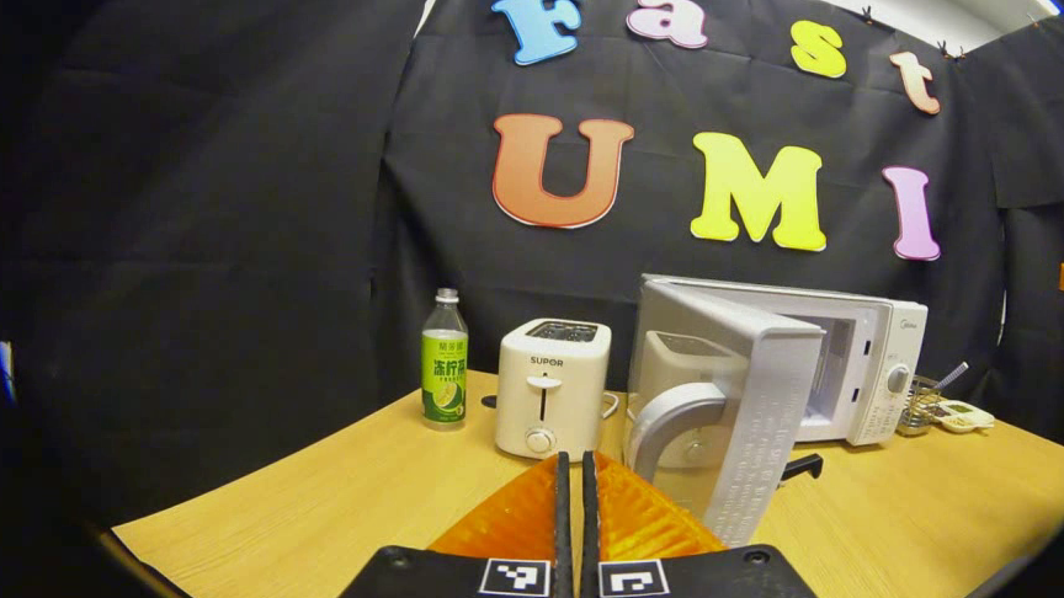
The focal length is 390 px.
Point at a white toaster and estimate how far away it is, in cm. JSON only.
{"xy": [552, 350], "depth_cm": 40.0}
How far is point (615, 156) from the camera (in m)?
0.796
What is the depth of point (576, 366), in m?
0.398
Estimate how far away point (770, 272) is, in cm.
79.2
